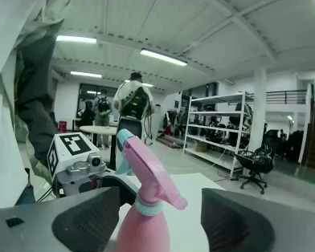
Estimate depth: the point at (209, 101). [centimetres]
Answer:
I'd say 347 centimetres.
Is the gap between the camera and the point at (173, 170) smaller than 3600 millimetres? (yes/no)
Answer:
yes
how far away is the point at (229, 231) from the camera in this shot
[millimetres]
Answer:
60 millimetres or so.
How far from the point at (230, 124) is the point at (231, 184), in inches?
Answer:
About 60 inches.
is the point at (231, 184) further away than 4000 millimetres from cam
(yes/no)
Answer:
no
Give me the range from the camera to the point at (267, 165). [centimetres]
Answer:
Its depth is about 163 centimetres.
